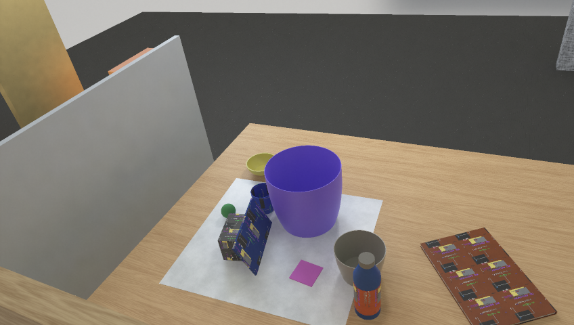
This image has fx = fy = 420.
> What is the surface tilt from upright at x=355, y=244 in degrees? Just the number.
10
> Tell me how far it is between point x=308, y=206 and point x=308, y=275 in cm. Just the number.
15.7
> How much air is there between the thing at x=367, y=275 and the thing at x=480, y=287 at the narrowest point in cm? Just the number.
14.9
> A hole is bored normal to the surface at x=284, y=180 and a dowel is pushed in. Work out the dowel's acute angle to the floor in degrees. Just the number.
7
